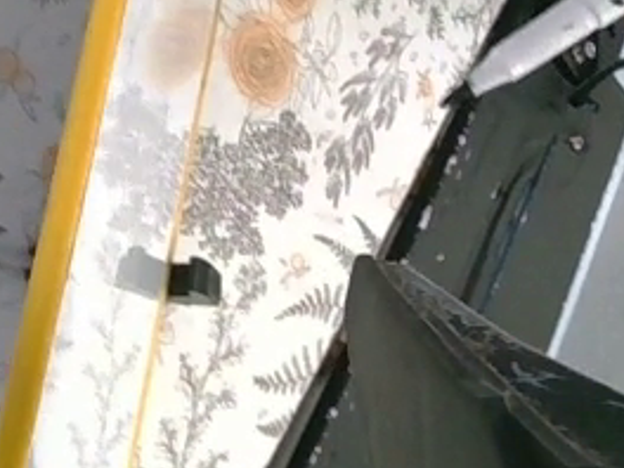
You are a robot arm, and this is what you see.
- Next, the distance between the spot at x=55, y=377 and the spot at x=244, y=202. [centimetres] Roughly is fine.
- Roughly 27 cm
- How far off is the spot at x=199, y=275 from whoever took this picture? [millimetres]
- Roughly 385 mm
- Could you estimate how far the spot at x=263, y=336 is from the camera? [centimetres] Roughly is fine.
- Roughly 44 cm
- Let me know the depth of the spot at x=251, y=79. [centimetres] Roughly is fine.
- Roughly 44 cm
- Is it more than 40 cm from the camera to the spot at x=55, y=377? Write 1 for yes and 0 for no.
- 0
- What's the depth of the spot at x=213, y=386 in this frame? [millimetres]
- Roughly 422 mm
